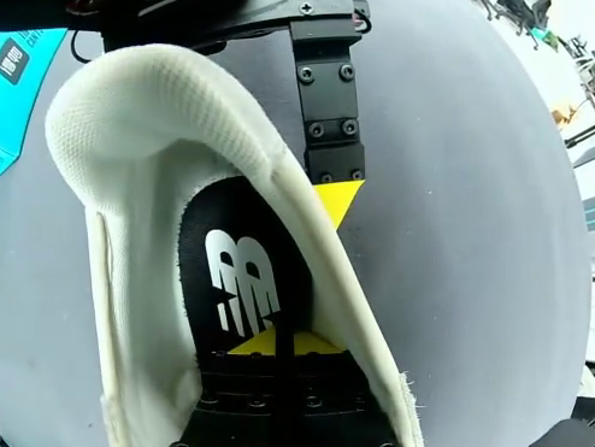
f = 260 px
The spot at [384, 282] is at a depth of 141 millimeters.
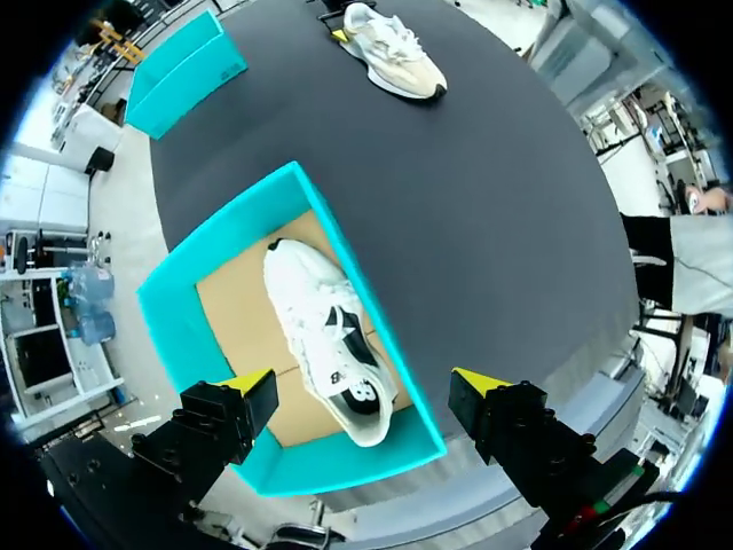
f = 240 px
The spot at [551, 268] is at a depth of 349 millimeters.
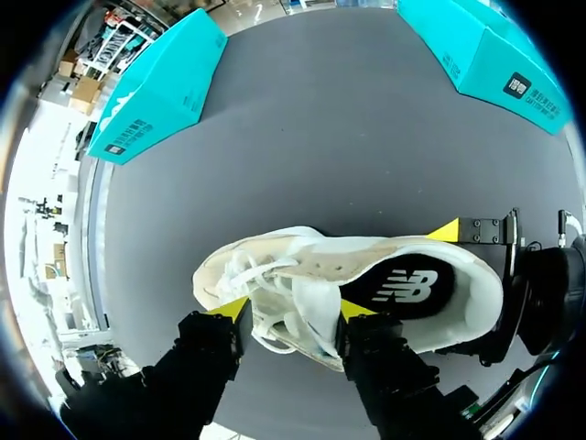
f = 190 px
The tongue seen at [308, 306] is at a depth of 98 millimeters.
